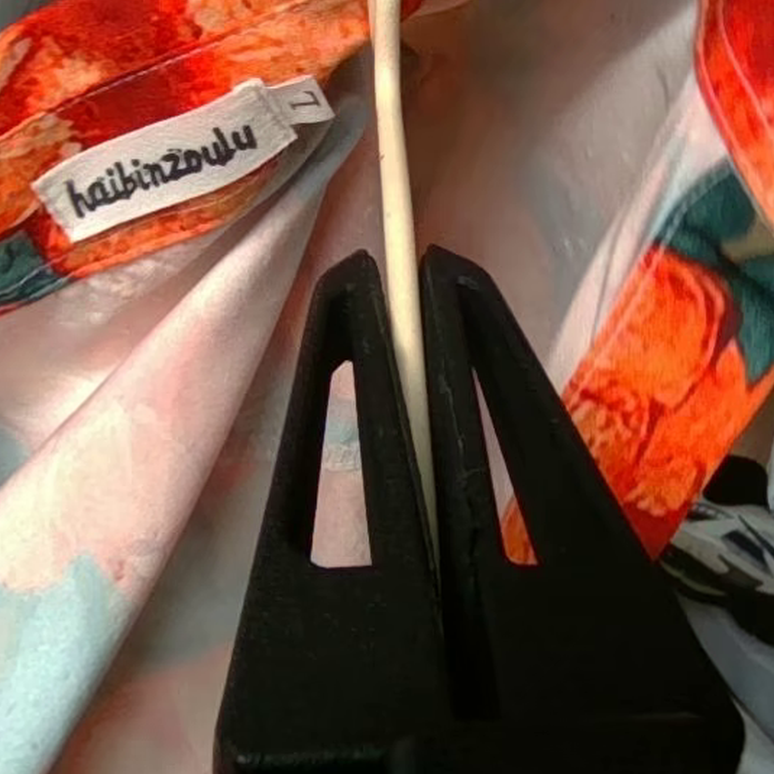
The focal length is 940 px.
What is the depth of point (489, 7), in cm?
15.9
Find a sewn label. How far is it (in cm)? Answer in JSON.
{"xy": [174, 159], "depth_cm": 16.7}
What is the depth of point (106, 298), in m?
0.182
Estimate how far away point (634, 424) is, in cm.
14.7
